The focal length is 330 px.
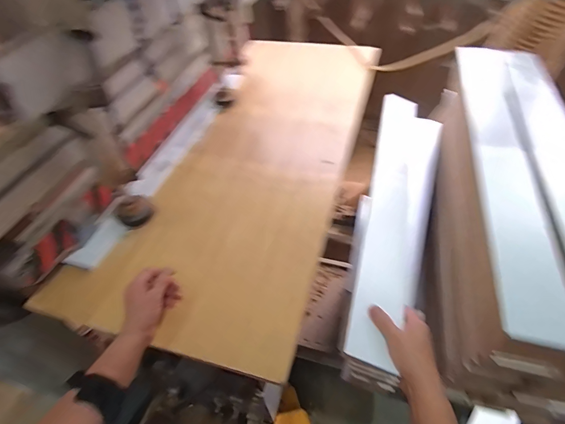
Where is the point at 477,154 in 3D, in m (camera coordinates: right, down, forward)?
(0.340, -0.099, 0.576)

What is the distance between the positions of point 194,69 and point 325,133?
0.425 metres

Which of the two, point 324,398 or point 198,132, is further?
point 324,398

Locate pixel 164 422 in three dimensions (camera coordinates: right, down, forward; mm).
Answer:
(-431, 771, 1205)

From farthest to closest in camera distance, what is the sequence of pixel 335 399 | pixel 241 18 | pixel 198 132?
pixel 335 399, pixel 241 18, pixel 198 132

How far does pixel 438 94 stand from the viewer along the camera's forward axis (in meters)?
0.963

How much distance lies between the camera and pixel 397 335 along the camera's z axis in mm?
445

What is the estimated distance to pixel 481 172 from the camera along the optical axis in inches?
21.76

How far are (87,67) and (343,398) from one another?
132.0 centimetres

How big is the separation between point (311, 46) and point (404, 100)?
0.466 meters

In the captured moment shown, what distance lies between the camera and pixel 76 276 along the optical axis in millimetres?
625

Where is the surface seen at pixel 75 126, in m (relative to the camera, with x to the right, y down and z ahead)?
(-0.314, -0.129, 0.507)

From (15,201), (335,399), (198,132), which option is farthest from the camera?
(335,399)

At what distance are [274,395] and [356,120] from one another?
98.7 centimetres

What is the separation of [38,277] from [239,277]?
0.351 m

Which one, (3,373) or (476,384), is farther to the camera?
(3,373)

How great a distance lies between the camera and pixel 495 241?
0.469m

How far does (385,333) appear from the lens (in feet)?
1.474

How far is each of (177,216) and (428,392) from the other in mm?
539

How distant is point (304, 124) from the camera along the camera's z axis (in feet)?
2.972

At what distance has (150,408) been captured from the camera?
1.065 m

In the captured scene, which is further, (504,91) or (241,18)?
(241,18)

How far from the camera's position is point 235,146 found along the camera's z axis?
2.787 feet
